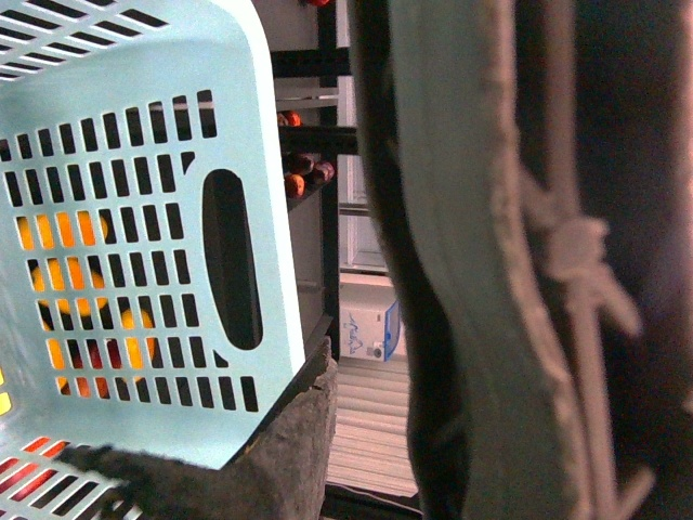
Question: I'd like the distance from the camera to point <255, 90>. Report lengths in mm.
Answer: 231

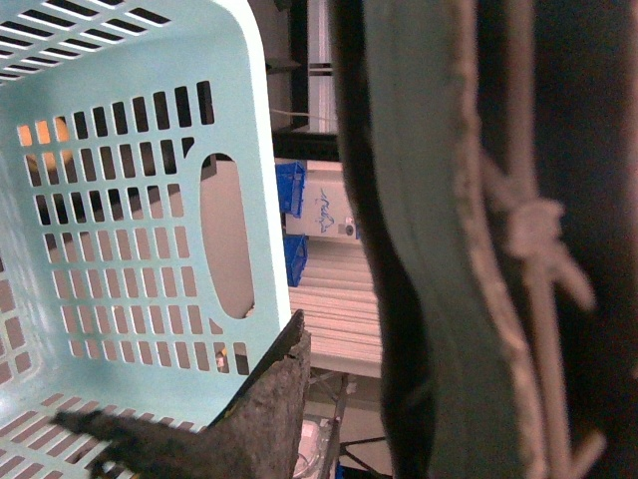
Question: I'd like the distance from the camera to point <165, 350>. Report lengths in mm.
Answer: 318

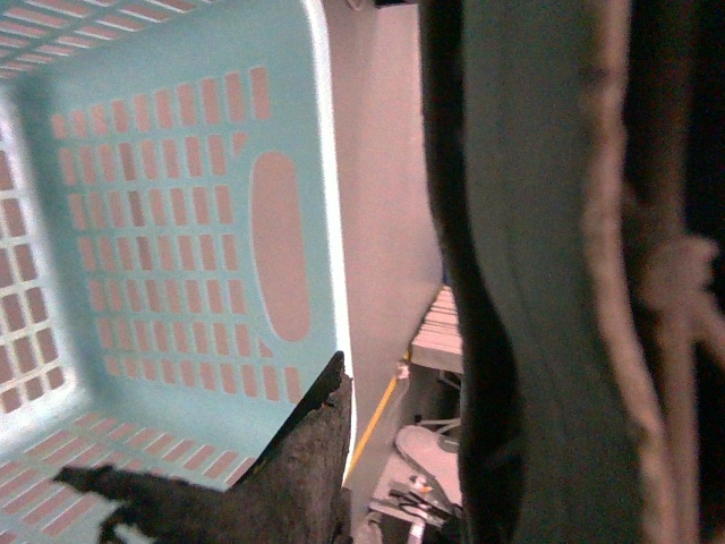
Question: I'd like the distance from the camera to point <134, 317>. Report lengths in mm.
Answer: 296

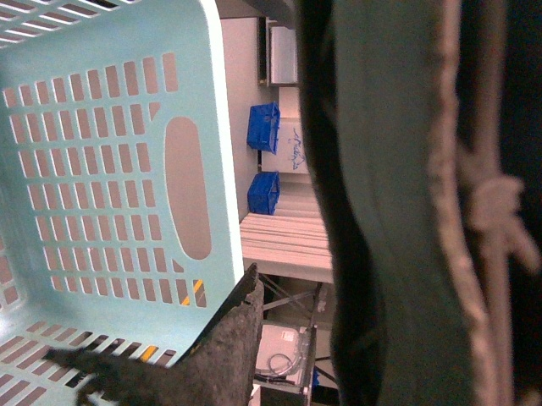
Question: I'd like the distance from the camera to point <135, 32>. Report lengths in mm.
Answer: 226

